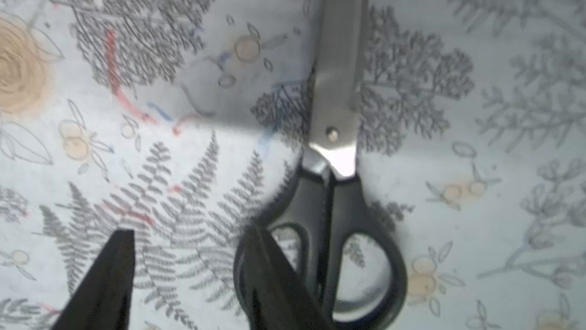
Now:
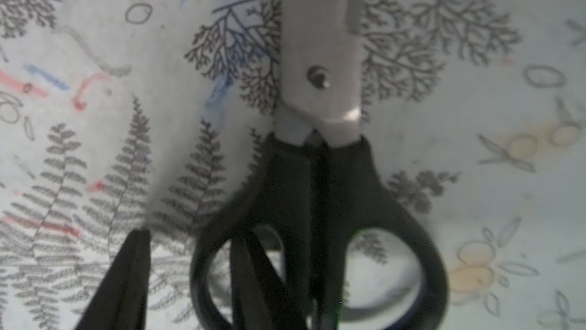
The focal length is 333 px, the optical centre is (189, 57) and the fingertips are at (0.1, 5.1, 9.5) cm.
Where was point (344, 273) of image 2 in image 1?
[340, 267]
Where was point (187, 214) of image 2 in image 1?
[232, 216]
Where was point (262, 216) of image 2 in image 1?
[286, 221]
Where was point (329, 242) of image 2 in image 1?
[331, 242]
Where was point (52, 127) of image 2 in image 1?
[154, 144]
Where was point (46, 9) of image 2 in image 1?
[170, 71]
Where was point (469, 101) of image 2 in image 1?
[420, 160]
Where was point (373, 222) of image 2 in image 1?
[360, 229]
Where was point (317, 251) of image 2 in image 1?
[322, 248]
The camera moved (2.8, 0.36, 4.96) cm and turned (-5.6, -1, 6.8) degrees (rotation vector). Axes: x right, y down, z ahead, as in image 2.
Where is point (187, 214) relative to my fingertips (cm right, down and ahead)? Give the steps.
Same point in image 1: (232, 216)
Lens distortion: small
Corrected for the turn = (232, 216) rotated by (5.6, 1, -6.8) degrees = (252, 172)
Parallax in x = 252 - 187 = 65 px
Pixels from centre = 252 - 189 = 63 px
Depth = (focal length * move right - pixels from centre * move ahead) / parallax = (333 * 2.8 - 63 * 4.96) / 65 = (932.4 - 312.48) / 65 = 619.92 / 65 = 9.5 cm
Right of the camera: about -0.1 cm
Down from the camera: about 4.2 cm
From the fingertips = (right, down, depth) - fingertips = (-0.1, 4.2, 9.5) - (0.1, 5.1, 9.5) = (-0.2, -0.9, 0.0) cm
Between the fingers? yes
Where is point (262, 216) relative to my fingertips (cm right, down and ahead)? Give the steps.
Same point in image 1: (286, 221)
Lens distortion: small, but non-square pixels can throw off triangulation
Depth by eye: about 8.3 cm
Right of the camera: about 1.8 cm
Down from the camera: about 3.7 cm
From the fingertips = (right, down, depth) - fingertips = (1.8, 3.7, 8.3) - (0.1, 5.1, 9.5) = (1.7, -1.4, -1.2) cm
Between the fingers? maybe
